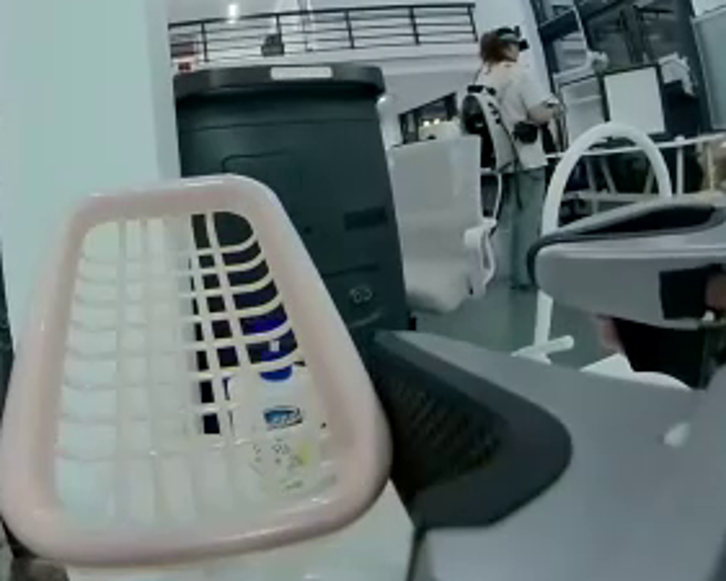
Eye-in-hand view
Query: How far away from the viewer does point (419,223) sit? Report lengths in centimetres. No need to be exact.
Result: 162
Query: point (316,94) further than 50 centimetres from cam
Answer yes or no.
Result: Yes.
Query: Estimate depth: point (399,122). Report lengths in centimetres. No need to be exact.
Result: 659
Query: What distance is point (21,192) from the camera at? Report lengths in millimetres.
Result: 315
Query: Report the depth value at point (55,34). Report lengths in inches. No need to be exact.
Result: 11
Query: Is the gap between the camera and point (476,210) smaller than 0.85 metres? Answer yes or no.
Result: No.
